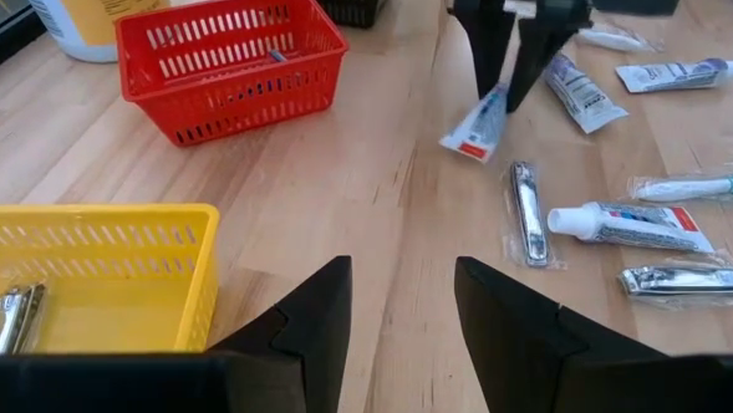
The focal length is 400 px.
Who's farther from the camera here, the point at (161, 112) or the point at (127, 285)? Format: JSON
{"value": "point at (161, 112)"}
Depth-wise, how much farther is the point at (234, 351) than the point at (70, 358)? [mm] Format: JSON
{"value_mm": 24}
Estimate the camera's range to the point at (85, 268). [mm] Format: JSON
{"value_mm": 224}
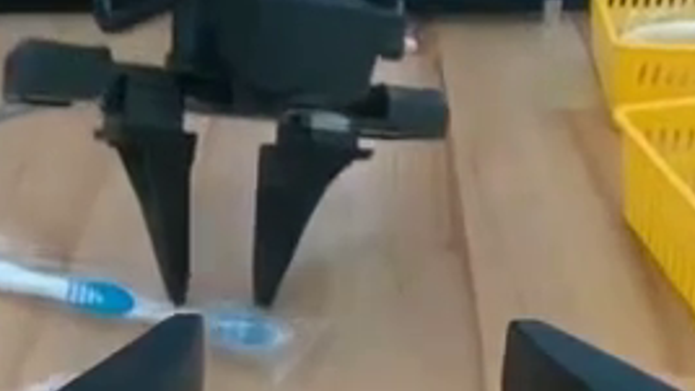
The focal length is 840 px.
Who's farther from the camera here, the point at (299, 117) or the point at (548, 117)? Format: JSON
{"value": "point at (548, 117)"}
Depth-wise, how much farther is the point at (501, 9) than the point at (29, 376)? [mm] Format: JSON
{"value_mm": 257}
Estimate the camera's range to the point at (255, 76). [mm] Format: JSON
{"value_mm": 286}
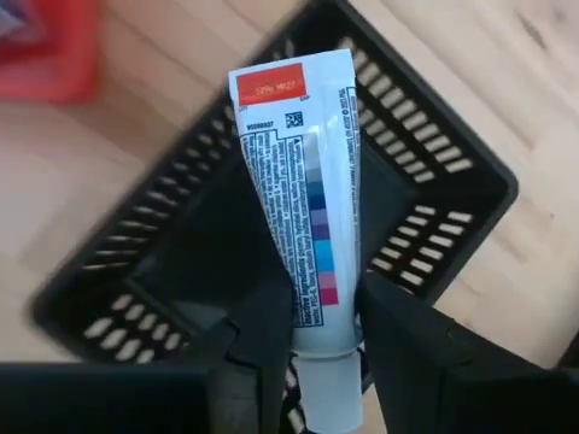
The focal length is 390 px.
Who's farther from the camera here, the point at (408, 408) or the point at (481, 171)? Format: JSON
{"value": "point at (481, 171)"}
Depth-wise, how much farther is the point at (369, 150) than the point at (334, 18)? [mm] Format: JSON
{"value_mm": 50}
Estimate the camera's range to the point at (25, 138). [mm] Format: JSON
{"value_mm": 175}
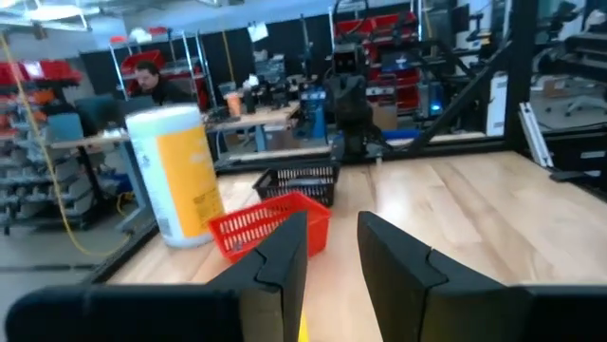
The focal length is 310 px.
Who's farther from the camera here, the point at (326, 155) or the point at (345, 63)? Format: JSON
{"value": "point at (326, 155)"}
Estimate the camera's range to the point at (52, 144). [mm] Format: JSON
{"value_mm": 2426}
